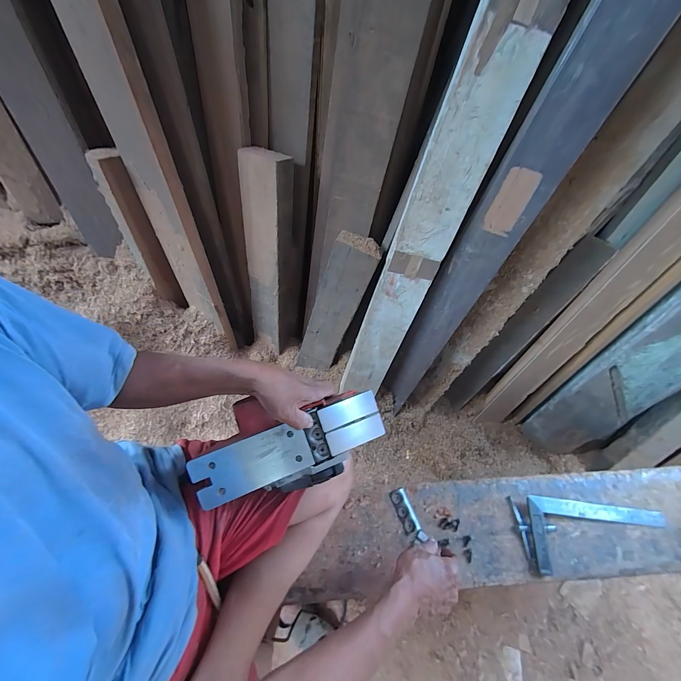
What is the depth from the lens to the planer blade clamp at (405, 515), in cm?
58.4
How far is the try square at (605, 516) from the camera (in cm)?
57.2
